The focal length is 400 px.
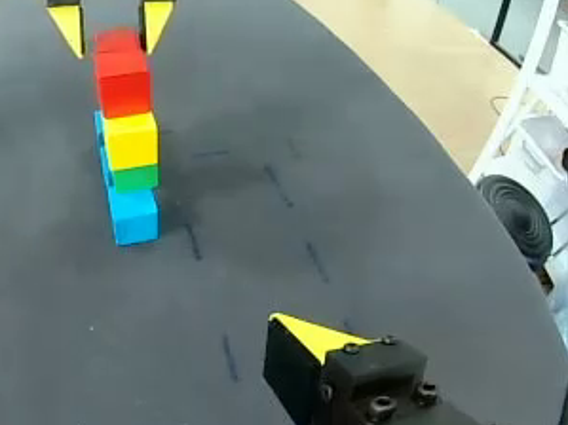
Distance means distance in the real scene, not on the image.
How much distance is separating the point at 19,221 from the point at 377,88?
415 millimetres

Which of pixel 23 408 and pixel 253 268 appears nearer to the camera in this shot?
pixel 23 408

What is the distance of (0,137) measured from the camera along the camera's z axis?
300mm

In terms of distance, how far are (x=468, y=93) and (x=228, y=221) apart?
7.916ft

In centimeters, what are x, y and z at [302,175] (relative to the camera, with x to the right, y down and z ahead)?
(1.7, -3.1, 34.7)

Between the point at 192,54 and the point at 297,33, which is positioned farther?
the point at 297,33

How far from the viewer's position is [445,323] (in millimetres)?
282

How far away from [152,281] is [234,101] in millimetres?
220

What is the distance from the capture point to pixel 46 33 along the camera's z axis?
0.44 m

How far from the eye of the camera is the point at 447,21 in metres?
3.12

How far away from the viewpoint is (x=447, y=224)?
347mm

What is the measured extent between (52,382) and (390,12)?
3.35 metres

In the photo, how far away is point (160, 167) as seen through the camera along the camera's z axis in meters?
0.32

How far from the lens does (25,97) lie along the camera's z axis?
343 mm

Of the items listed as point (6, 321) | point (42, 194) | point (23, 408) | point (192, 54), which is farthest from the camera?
point (192, 54)

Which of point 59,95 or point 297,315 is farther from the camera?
point 59,95

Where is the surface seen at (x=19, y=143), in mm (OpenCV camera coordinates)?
(-234, -62, 301)

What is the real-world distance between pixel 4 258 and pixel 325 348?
246 mm

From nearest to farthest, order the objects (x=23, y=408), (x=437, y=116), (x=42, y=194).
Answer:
1. (x=23, y=408)
2. (x=42, y=194)
3. (x=437, y=116)

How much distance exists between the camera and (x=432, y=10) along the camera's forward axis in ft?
10.65

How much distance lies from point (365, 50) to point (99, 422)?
8.108 ft

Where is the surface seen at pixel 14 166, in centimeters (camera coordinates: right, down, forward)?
(-22.6, -3.9, 28.4)

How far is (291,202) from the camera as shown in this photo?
0.32m
